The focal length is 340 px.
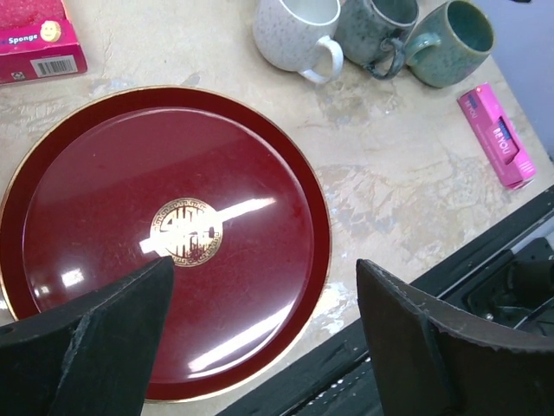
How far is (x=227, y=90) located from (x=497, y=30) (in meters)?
0.552

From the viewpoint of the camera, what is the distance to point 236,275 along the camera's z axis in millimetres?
347

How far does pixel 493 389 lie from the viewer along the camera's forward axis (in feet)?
0.185

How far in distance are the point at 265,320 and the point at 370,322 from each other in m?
0.234

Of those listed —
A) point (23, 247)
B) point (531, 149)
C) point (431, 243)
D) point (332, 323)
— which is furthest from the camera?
point (531, 149)

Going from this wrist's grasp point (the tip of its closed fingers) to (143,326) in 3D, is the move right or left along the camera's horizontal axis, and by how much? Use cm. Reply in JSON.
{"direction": "left", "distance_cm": 3.9}

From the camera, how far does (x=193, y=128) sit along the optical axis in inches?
14.61

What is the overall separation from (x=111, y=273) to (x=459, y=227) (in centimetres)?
44.1

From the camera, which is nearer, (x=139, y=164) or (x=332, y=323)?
(x=139, y=164)

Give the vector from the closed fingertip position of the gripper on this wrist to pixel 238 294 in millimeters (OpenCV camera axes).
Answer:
(-37, 60, 194)

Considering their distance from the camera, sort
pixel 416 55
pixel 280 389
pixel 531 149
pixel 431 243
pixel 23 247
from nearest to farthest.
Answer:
pixel 23 247 < pixel 280 389 < pixel 431 243 < pixel 416 55 < pixel 531 149

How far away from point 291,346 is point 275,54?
1.060ft

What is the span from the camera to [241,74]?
41.4 cm

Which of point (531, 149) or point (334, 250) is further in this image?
point (531, 149)

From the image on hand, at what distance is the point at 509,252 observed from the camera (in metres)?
0.492

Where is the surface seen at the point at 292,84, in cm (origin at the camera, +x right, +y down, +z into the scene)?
(1.2, -16.3, 43.6)

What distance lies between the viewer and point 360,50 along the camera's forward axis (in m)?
0.439

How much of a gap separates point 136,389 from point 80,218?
25.0 cm

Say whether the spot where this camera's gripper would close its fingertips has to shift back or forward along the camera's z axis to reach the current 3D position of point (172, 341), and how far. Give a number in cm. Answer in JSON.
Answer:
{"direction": "forward", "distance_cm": 16.2}

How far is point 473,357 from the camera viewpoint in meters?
0.061

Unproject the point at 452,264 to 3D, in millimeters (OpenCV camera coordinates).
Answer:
(230, 73, 454)

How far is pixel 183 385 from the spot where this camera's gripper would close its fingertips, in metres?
0.215

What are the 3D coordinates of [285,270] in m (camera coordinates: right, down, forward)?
(0.003, 0.065, 0.365)

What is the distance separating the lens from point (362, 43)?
16.89 inches

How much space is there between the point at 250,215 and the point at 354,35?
26.7 centimetres

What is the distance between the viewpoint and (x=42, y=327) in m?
0.075
